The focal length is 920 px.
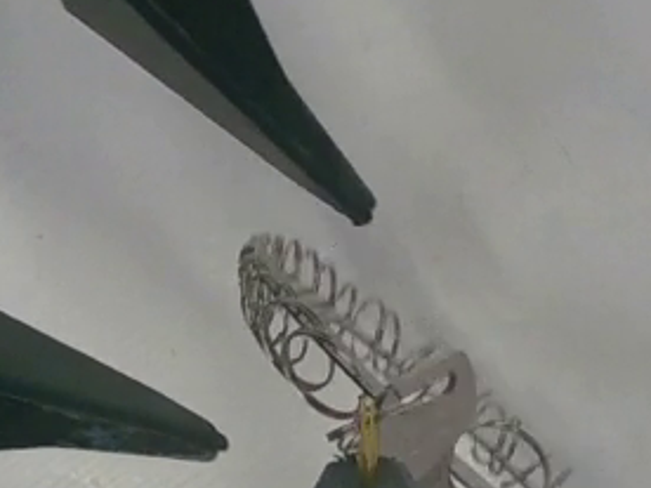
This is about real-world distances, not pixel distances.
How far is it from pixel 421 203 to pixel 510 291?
4.9cm

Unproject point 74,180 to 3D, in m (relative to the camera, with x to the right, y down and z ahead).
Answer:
(-0.091, -0.022, 0.348)

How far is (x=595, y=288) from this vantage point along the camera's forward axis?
36.2 cm

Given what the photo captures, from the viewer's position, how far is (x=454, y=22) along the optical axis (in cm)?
35.7

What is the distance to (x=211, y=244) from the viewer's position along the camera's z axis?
35.2cm

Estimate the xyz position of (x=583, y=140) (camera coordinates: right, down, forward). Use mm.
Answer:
(100, -40, 361)

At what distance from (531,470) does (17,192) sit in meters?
0.22

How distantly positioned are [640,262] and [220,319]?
6.56 inches

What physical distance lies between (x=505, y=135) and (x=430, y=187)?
35 mm

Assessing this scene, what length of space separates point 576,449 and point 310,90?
0.18m

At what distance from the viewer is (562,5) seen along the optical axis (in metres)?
0.36

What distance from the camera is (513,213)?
0.36m

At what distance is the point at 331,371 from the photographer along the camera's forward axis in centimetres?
35.0

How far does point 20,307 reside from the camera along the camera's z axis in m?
0.35

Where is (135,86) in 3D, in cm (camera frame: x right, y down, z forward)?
(-6.8, -5.6, 34.8)

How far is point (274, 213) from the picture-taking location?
1.158 feet

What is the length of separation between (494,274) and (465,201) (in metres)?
0.03

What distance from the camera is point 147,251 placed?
35.0cm
